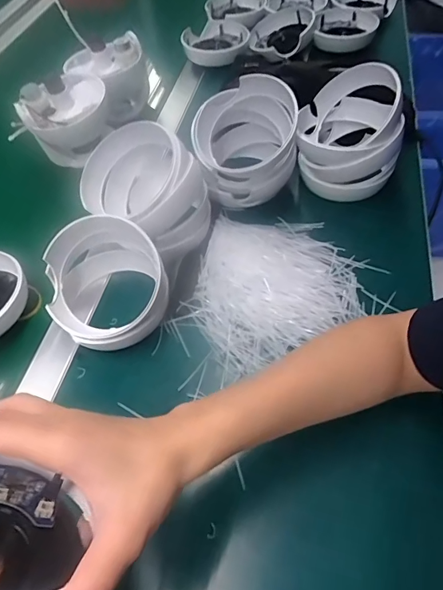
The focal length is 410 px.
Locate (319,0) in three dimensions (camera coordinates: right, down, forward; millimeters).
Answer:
(187, -560, 788)

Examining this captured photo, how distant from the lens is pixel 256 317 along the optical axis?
417 mm

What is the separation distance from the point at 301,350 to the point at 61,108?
47.9 centimetres

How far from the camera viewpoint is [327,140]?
55.6 centimetres

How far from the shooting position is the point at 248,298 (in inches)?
16.82

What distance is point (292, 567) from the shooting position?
30.1 centimetres

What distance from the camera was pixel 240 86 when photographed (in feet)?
1.589

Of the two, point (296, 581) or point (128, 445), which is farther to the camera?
point (296, 581)

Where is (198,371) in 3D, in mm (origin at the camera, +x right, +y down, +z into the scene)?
(-22, 73, 389)

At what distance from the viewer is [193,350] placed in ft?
1.323

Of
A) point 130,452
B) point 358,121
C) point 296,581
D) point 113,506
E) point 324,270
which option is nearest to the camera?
point 113,506

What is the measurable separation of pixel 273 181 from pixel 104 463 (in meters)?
0.385

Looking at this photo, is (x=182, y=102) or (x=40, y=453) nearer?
(x=40, y=453)

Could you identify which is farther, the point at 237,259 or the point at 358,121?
the point at 358,121

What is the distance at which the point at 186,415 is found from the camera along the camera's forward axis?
0.242 metres

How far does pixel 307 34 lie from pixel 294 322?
1.740ft

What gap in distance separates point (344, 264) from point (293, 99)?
0.193 meters

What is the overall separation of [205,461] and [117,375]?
191 millimetres

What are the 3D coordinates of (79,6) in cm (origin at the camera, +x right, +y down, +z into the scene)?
(-46.3, -94.4, 135.8)

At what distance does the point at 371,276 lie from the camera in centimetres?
43.9

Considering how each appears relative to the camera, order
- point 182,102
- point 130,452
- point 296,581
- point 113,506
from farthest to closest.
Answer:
point 182,102 → point 296,581 → point 130,452 → point 113,506

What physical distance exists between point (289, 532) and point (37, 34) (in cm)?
74.4

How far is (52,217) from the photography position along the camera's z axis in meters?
0.714
